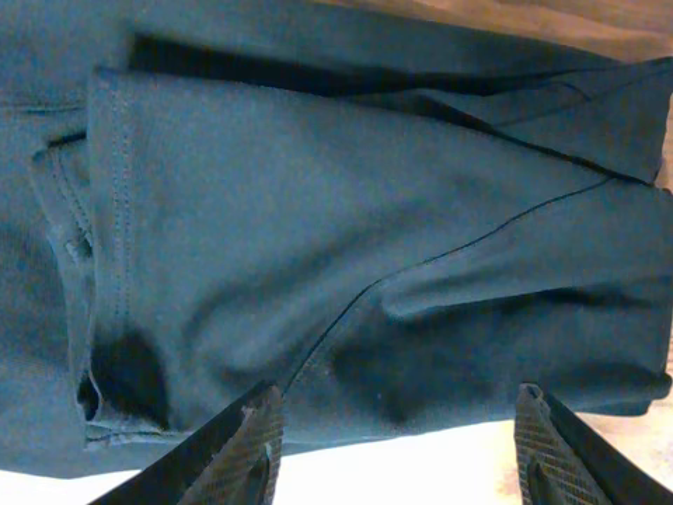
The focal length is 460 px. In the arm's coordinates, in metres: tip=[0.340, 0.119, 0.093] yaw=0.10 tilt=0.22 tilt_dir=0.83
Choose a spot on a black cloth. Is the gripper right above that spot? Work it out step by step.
Black cloth: pixel (337, 208)
Spot straight below the gripper: (360, 268)
Offset right in the image ≈ -0.009 m
Offset up in the image ≈ 0.026 m
Image right, in the arm's axes = (cos(yaw), sin(yaw)) = (cos(0.10), sin(0.10)) = (0.995, 0.100)
Image up, in the arm's axes = (-sin(yaw), cos(yaw)) = (-0.100, 0.995)
Move = offset right × image right + offset up × image up = -0.009 × (0.995, 0.100) + 0.026 × (-0.100, 0.995) = (-0.012, 0.025) m
New position = tip + move = (0.340, 0.119) + (-0.012, 0.025) = (0.328, 0.144) m
Length of the move = √((-0.012)² + 0.025²) = 0.028 m
Lined up (within 0.02 m)? 0.028 ≥ 0.02, so no
